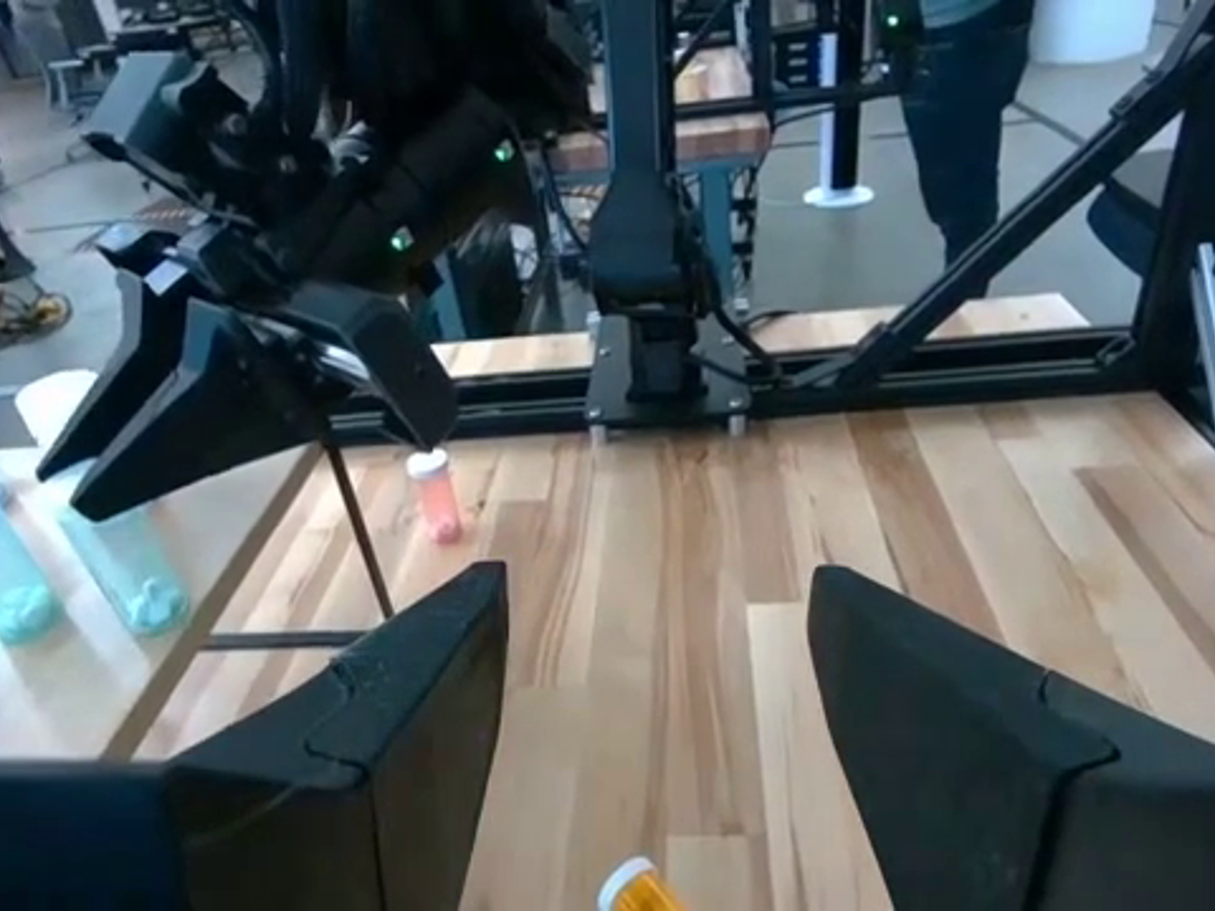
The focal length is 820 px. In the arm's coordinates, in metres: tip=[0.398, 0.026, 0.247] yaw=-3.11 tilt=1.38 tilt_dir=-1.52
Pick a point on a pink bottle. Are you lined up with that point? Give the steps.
Pink bottle: at (436, 489)
Going straight down, the gripper lands: below the picture
Error right in the picture ~ -0.147 m
Error up in the picture ~ 0.370 m
Picture right, in the arm's axes = (cos(yaw), sin(yaw)) = (cos(-3.11), sin(-3.11)) = (-1.000, -0.032)
Picture up, in the arm's axes = (-sin(yaw), cos(yaw)) = (0.032, -1.000)
Move = error right * picture right + error up * picture up = -0.147 * (-1.000, -0.032) + 0.370 * (0.032, -1.000) = (0.159, -0.365) m
New position = tip + move = (0.398, 0.026) + (0.159, -0.365) = (0.557, -0.339) m
Length of the move = sqrt(0.159**2 + (-0.365)**2) = 0.398 m
Lined up (within 0.02 m)? 0.398 >= 0.02, so no
